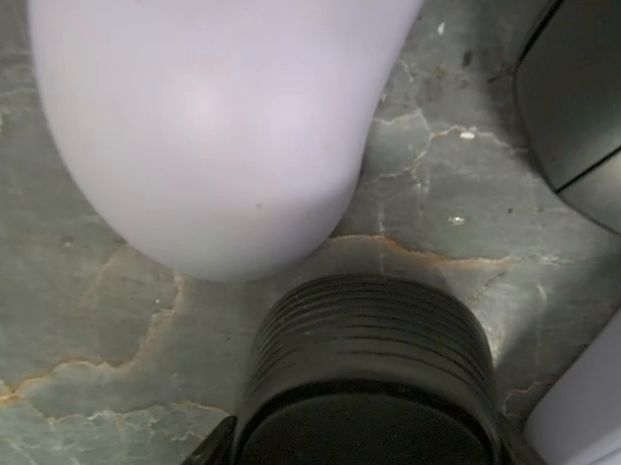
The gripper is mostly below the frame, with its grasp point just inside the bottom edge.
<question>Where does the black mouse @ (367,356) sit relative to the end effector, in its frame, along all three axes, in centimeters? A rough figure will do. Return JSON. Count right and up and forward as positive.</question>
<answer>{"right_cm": 0, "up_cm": 4, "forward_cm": -1}</answer>
